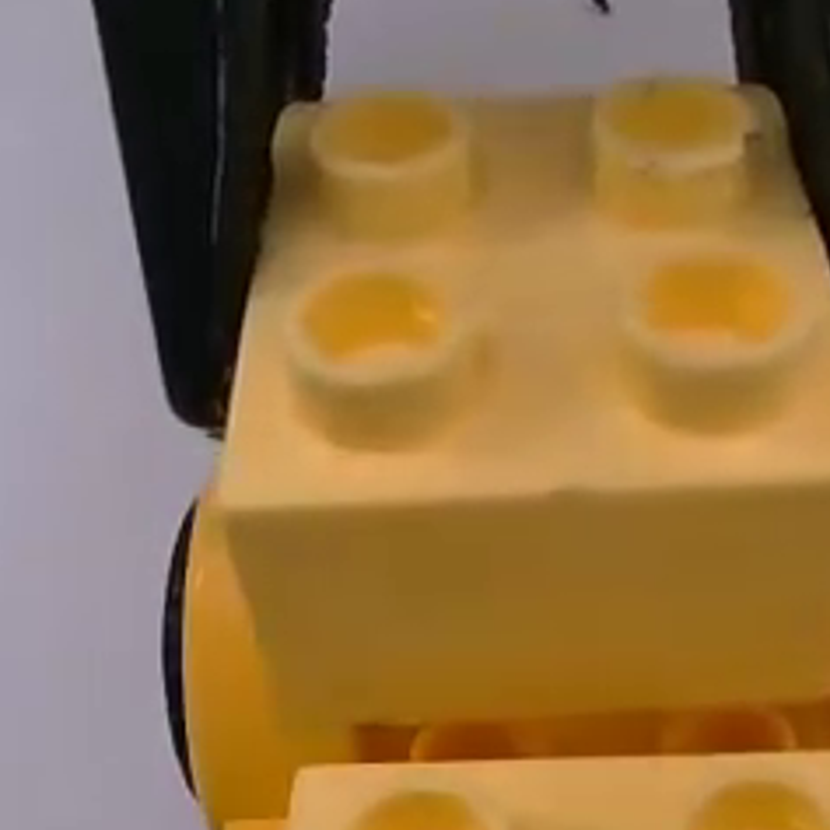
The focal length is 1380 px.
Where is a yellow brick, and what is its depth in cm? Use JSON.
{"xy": [555, 464], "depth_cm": 7.0}
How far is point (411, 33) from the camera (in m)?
0.188
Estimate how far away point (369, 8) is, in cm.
19.2
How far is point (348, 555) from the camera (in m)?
0.072
